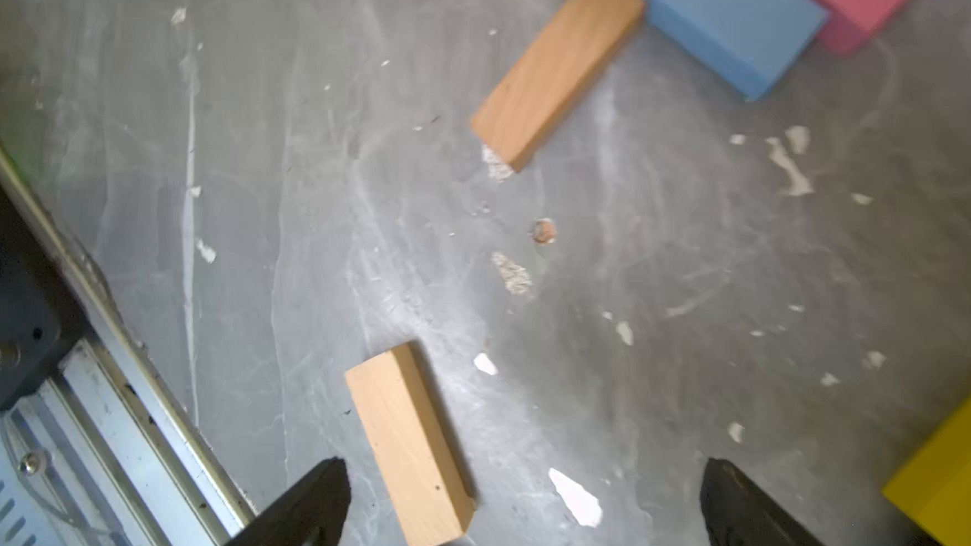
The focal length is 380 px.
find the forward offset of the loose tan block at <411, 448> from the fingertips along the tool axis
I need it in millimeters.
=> 41 millimeters or so.
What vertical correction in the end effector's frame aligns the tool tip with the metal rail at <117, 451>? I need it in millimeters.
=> The up/down move of the end effector in its own frame that lines it up with the metal rail at <117, 451> is 71 millimeters down.
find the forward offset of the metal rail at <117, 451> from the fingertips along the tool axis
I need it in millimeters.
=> 64 millimeters or so.
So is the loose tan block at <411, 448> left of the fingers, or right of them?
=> Hmm, left.
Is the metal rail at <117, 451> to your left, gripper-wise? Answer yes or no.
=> yes
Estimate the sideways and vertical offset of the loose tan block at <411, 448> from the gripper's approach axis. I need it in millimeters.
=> Move the gripper 43 millimeters to the left and 40 millimeters down.
